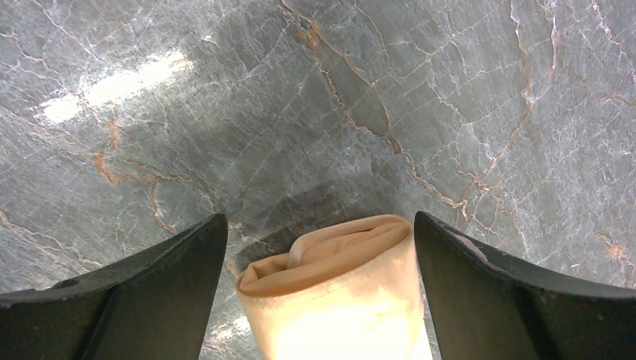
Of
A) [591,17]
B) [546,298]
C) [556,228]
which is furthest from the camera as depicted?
[556,228]

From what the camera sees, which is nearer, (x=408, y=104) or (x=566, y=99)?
(x=408, y=104)

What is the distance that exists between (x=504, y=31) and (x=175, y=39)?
0.490 ft

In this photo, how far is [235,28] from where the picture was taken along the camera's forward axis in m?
0.127

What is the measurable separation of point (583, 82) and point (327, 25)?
15.0 centimetres

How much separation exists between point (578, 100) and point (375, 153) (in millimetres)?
125

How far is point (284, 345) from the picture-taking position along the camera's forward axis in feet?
0.477

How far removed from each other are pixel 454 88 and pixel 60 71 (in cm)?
16.7

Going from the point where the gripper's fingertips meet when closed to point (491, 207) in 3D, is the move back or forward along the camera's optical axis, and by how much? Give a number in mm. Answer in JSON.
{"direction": "forward", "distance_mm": 42}

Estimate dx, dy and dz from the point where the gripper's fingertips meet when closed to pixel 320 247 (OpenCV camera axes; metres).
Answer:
(0.001, 0.013, 0.004)

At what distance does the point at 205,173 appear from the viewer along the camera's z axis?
14.3cm

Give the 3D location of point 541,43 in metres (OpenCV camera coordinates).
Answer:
(0.112, -0.070, 0.164)

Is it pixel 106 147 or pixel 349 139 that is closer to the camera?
pixel 106 147

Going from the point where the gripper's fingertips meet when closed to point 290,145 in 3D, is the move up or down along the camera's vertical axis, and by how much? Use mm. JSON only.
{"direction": "up", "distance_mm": 35}

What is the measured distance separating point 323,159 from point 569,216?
0.576 ft

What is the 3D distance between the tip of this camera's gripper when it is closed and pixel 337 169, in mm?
27

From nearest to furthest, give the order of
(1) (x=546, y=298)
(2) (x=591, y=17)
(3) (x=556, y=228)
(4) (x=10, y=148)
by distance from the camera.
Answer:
(1) (x=546, y=298) → (4) (x=10, y=148) → (2) (x=591, y=17) → (3) (x=556, y=228)

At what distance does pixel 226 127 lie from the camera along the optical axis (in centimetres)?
13.9

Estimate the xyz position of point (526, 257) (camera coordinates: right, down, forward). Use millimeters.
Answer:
(136, 51, 215)

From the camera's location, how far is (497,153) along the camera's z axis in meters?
0.180

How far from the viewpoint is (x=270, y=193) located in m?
0.153

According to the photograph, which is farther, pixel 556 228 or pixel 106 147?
pixel 556 228

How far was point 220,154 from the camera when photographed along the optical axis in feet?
0.464

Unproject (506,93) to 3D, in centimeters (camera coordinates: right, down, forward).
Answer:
(9.6, -4.6, 16.8)

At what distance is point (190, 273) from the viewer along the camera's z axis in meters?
0.107

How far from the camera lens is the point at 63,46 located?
0.376 ft

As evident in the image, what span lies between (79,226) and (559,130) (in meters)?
0.250
